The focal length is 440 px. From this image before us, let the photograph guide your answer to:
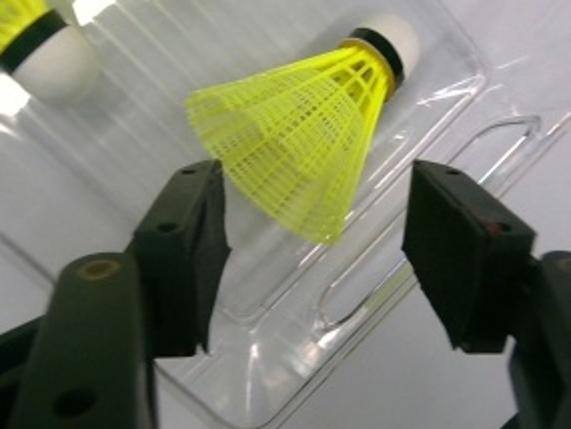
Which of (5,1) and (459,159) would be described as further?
(459,159)

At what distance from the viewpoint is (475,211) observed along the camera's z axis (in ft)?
0.270

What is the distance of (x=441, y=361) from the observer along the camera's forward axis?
198mm

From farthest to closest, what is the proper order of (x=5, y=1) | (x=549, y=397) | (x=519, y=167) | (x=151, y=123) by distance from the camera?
(x=519, y=167) > (x=151, y=123) > (x=5, y=1) > (x=549, y=397)

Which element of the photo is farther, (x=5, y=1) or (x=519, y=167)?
(x=519, y=167)

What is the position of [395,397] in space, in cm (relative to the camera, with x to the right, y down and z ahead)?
(5.1, 8.5, 19.8)

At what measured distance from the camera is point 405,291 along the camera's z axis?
0.628ft

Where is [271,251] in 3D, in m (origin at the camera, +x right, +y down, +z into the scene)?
(-0.006, 0.016, 0.182)

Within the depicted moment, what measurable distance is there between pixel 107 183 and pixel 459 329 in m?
0.138

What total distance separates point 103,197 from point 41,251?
1.27 inches

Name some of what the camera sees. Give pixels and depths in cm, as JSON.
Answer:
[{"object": "yellow shuttlecock", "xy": [311, 133], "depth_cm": 13.6}]

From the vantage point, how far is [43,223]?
0.555 feet

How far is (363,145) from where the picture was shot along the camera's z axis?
143mm

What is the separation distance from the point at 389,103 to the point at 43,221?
145mm

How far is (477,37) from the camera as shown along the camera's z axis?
0.180 m

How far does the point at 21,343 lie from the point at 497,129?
0.614 feet

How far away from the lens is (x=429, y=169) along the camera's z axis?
101mm

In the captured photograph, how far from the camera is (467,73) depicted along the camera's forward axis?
0.182 meters
